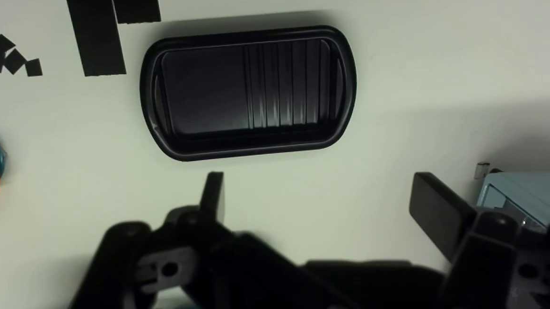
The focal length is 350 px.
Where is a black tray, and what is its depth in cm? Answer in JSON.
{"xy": [248, 92], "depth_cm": 44.1}
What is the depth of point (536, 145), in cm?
50.1
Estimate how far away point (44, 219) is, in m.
0.50
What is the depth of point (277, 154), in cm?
48.2
